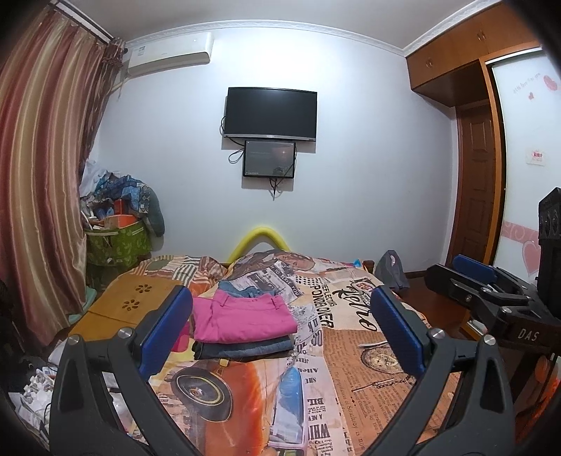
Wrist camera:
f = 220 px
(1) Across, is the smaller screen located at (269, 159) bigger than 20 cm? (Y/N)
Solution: Y
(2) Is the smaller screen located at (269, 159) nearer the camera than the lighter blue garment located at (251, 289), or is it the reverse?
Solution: the lighter blue garment
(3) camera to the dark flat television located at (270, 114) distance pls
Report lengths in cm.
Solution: ~149.3 cm
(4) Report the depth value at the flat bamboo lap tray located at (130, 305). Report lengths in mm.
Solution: ~624 mm
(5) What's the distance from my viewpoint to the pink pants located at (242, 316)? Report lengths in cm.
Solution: ~49.8 cm
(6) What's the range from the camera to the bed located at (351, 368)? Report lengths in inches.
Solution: ~14.9 in
